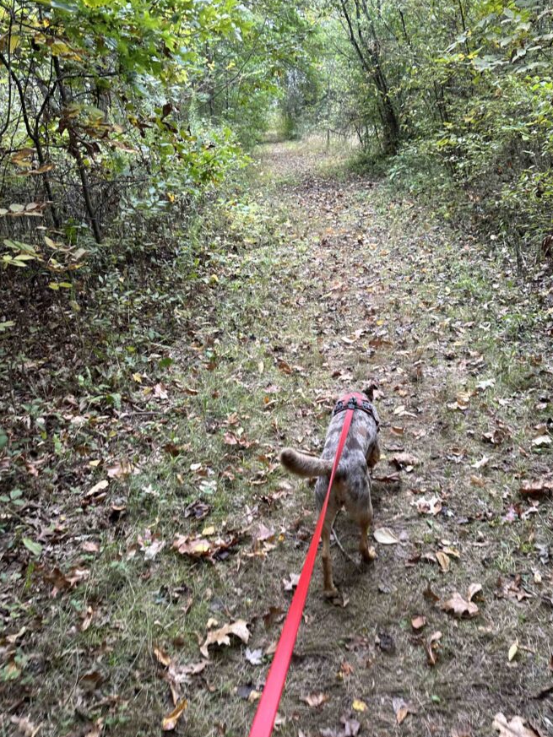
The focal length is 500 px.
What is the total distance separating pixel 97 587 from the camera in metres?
3.41

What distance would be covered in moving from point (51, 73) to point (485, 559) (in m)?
6.76

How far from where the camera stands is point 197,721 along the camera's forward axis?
2.68 m

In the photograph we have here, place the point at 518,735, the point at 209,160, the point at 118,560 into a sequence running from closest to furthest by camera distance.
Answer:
the point at 518,735 → the point at 118,560 → the point at 209,160

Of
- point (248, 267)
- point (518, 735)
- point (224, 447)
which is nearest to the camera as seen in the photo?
point (518, 735)

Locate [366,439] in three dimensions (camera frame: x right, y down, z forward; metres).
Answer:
(0.70, 0.55, 3.85)

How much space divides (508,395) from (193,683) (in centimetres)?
389

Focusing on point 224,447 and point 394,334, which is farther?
point 394,334

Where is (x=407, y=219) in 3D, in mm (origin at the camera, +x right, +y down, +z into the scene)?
(3069, -3494, 11816)

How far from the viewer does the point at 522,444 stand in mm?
4366

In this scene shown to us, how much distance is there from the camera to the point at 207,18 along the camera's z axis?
5147 mm

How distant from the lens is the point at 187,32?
20.7 ft

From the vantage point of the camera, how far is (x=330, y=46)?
1984 centimetres

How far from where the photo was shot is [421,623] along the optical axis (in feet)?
10.1

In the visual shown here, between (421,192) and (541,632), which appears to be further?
(421,192)

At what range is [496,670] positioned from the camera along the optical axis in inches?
109

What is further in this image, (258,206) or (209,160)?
(258,206)

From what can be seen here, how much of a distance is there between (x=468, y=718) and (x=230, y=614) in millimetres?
1500

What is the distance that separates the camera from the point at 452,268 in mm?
8317

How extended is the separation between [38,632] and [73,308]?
3570 millimetres

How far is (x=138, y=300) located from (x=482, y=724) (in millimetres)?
5895

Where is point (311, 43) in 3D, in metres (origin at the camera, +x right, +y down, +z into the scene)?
(1.20, -11.16, 17.57)

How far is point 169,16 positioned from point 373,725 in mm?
6099
